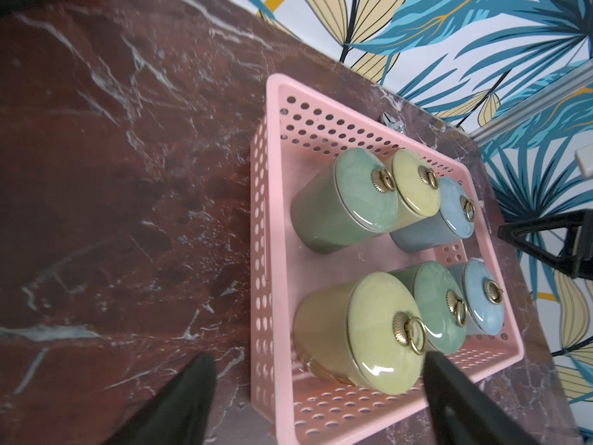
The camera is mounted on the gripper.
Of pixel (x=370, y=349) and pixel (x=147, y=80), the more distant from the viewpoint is pixel (x=147, y=80).
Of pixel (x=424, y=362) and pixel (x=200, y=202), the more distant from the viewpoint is pixel (x=200, y=202).
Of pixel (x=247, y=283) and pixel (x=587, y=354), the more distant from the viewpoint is pixel (x=587, y=354).
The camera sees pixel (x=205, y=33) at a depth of 29.8 cm.
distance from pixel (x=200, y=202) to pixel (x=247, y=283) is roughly 8.0 cm
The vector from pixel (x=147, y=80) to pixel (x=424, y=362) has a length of 29.9 cm.
